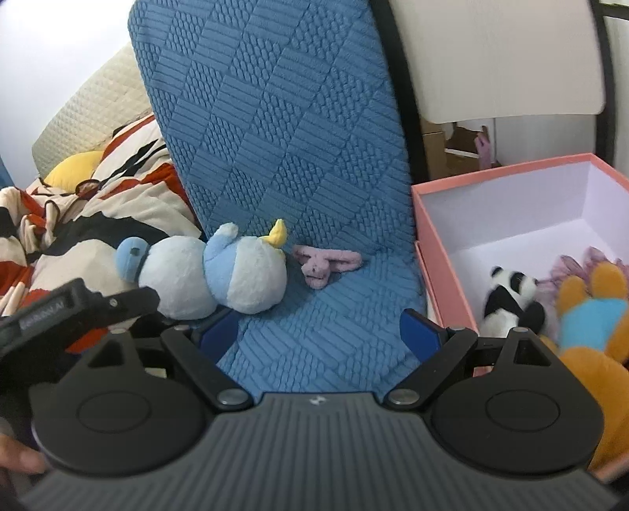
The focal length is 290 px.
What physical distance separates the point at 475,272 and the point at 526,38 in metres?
0.300

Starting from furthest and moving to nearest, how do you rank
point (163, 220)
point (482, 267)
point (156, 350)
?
point (163, 220) > point (482, 267) > point (156, 350)

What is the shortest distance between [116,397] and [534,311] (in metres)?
0.280

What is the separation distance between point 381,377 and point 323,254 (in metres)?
0.183

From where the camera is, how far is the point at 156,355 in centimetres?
7.7

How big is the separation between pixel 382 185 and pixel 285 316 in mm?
205

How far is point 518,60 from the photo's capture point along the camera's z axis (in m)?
0.222

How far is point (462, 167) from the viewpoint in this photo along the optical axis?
83.2 cm

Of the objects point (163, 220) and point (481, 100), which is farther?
point (163, 220)

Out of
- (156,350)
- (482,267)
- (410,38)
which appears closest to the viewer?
(156,350)

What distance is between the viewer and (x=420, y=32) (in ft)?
0.769

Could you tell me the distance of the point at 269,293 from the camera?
1.146 feet

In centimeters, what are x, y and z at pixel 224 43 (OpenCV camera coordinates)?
(-11.5, -24.8, 28.1)

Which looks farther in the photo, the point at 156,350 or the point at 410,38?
the point at 410,38

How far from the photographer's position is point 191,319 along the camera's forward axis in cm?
37.1

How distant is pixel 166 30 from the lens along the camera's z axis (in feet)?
0.916

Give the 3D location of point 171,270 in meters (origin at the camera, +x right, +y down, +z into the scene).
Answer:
(-0.181, 0.030, 0.327)

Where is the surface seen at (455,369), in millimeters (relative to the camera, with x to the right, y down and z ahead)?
(37, 33, 68)

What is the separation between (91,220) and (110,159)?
21.47 inches

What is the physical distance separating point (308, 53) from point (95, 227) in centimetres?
43.8

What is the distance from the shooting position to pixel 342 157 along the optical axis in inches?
13.15

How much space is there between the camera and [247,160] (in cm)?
36.9

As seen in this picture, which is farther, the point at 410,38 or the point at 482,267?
the point at 482,267
